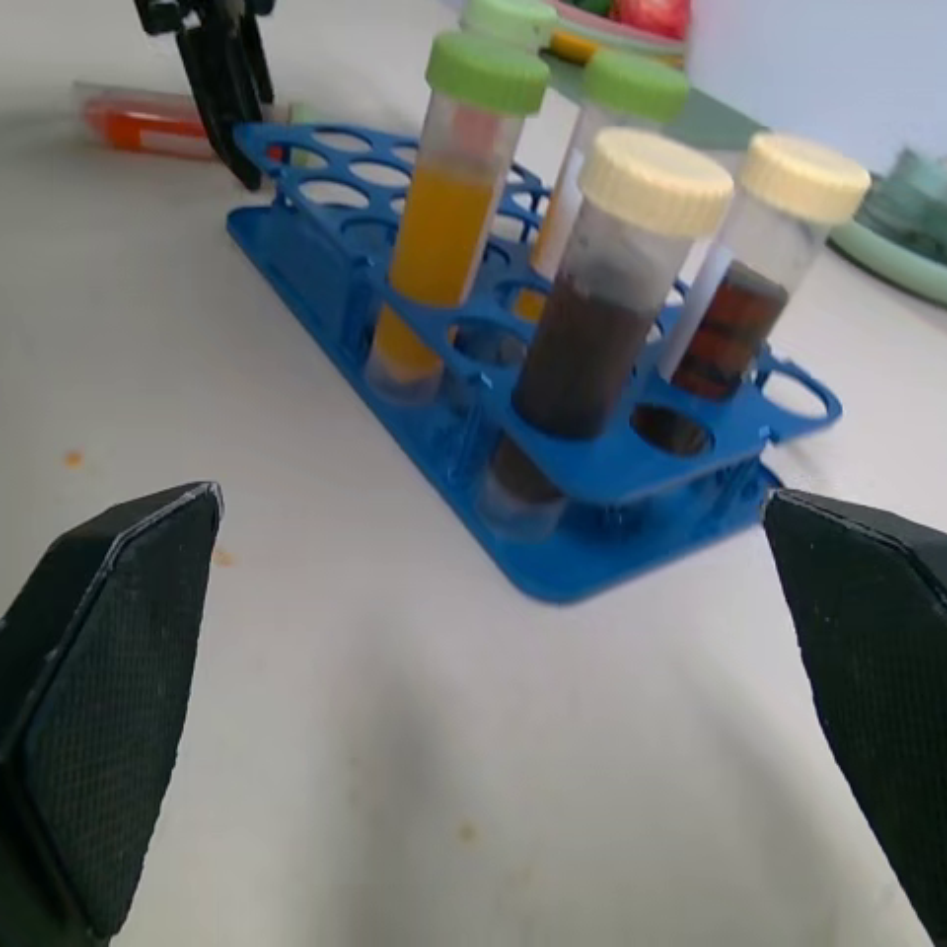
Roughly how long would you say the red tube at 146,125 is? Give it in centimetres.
5.7 centimetres
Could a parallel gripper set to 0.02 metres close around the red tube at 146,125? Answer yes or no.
no
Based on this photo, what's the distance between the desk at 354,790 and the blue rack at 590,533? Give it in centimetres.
11.7 centimetres
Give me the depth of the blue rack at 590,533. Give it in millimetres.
252 millimetres
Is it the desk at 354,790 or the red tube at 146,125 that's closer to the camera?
the desk
